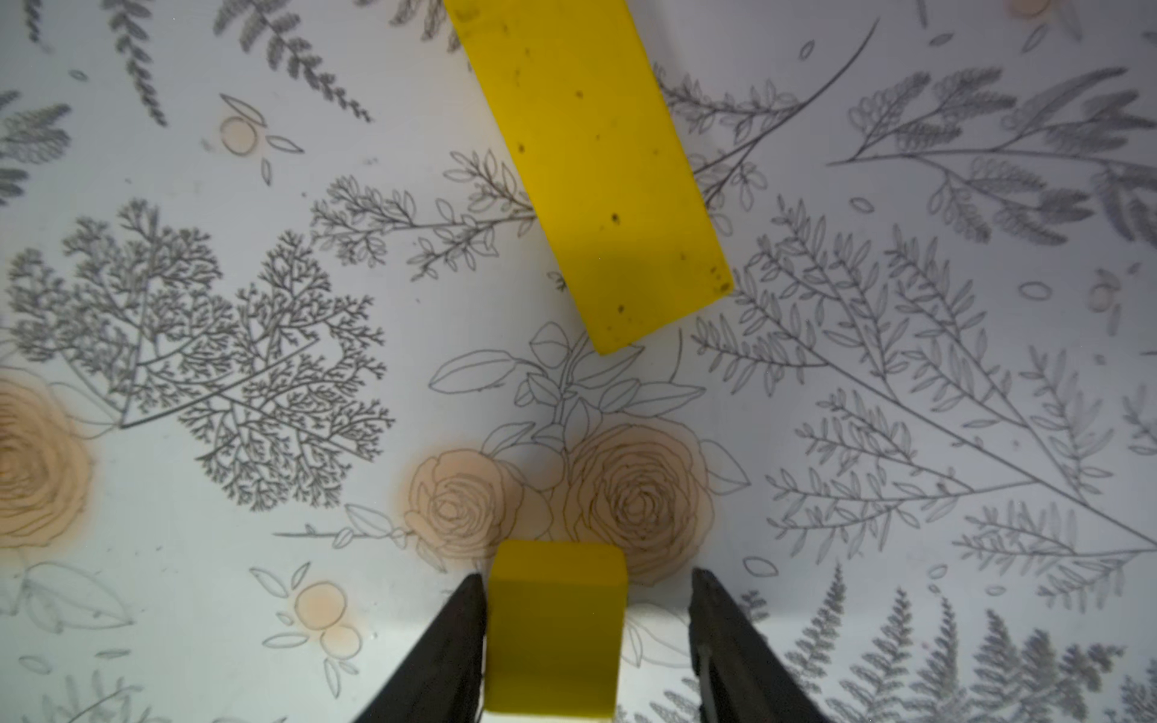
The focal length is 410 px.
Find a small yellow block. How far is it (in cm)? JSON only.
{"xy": [558, 625], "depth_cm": 8.5}
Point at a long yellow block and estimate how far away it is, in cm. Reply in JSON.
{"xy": [595, 169], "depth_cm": 7.8}
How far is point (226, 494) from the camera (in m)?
0.098
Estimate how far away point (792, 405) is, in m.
0.099
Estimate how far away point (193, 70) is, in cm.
8.7
